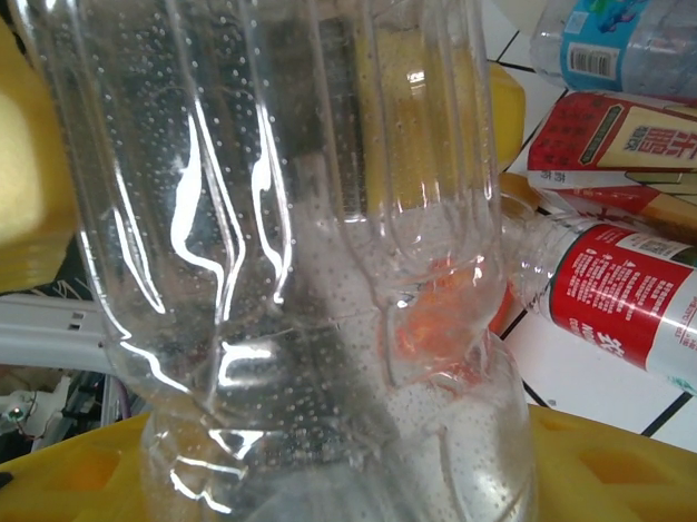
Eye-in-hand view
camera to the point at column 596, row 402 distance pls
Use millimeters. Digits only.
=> 247
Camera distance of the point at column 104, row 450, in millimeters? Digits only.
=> 70
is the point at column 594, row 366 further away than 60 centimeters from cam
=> no
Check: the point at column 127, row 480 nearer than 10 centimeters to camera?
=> yes
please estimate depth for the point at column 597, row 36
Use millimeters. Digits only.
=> 262
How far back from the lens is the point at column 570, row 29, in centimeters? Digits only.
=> 27.8
